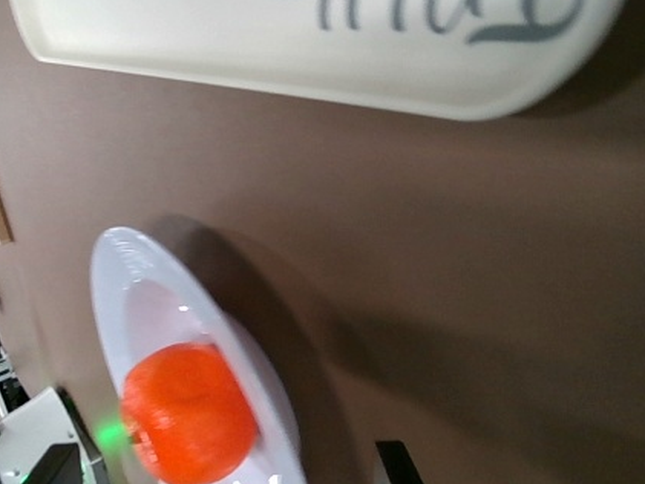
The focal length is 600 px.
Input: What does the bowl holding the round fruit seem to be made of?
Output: Glossy ceramic or plastic
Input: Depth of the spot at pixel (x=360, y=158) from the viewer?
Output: About 19.1 cm from the camera.
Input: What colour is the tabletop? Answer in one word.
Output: Brown
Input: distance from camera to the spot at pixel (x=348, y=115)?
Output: About 19.0 cm.
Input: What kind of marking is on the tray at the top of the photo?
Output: Grey decorative lettering
